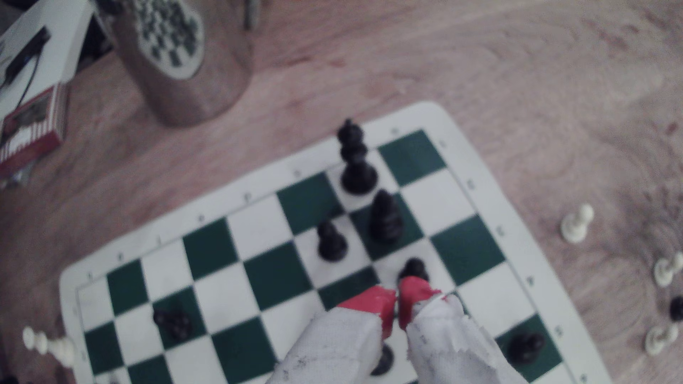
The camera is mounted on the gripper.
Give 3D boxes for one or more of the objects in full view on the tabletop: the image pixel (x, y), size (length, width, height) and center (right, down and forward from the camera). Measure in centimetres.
white chess pawn: [658, 338], [2.4, 1.8, 1.6], [20.3, 9.4, 19.2] cm
white chess pawn: [574, 226], [1.8, 1.4, 2.9], [14.5, 1.9, 23.6] cm

